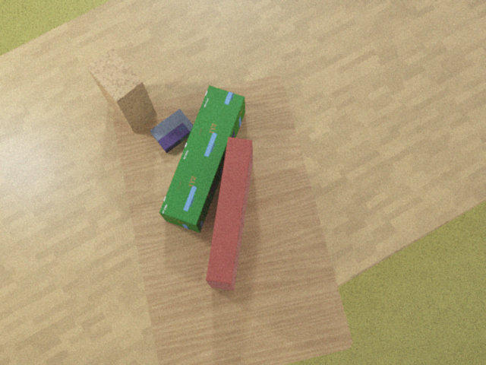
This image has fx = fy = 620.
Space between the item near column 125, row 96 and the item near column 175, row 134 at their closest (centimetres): 1.8 centimetres
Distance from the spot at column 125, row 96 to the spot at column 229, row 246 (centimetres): 25.0 centimetres
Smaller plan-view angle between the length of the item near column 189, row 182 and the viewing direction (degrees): 24°
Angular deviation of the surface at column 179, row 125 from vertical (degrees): 90°
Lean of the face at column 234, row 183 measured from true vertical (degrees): 90°
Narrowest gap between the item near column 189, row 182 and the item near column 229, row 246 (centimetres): 0.5 centimetres
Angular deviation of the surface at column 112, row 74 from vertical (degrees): 90°
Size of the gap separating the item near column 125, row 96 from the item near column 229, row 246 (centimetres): 13.8 centimetres
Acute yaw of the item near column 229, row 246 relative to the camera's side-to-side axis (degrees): 82°
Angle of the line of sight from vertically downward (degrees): 15°
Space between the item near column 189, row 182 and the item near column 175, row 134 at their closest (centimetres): 0.5 centimetres
